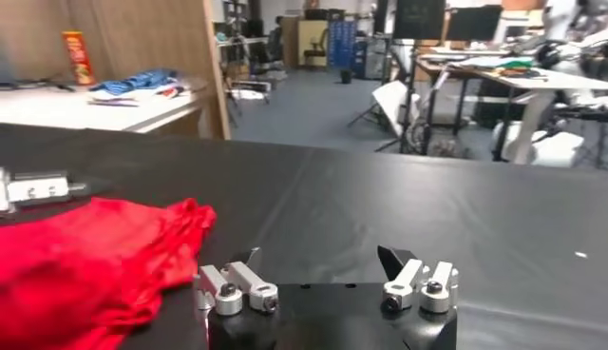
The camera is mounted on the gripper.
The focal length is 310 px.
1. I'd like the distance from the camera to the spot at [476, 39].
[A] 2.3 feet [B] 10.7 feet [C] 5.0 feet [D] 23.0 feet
B
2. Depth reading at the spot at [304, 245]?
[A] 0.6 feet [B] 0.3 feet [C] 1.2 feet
C
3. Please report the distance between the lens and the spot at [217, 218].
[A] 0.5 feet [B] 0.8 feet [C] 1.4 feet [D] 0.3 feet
C
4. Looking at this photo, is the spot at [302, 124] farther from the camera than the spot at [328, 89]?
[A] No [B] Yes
A
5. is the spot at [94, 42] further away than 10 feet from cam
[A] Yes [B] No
B
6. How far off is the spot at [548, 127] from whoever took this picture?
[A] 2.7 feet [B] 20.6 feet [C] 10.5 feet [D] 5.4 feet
D
